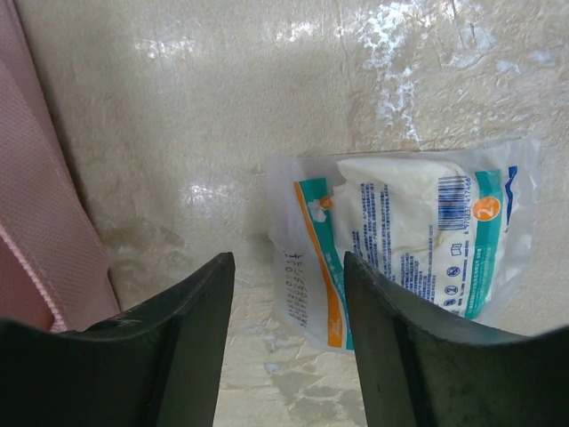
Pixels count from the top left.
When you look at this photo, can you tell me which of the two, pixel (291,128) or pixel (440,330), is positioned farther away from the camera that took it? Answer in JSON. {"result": "pixel (291,128)"}
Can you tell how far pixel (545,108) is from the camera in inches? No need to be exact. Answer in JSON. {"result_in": 5}
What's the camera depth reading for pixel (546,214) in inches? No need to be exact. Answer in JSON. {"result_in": 6}
